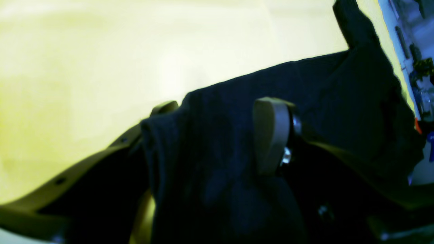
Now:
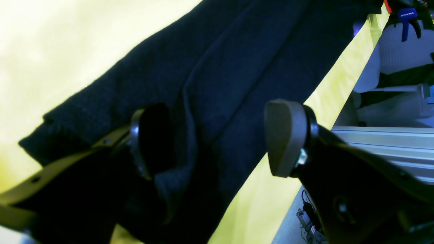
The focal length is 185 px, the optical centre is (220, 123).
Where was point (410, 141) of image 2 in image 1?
out of view
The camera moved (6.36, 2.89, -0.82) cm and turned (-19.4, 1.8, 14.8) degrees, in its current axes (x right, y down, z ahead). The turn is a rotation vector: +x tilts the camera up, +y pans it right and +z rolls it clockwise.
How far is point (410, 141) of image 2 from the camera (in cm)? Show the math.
Match in image 1: out of view, so can't triangulate
Depth by eye ≈ 25.0 cm
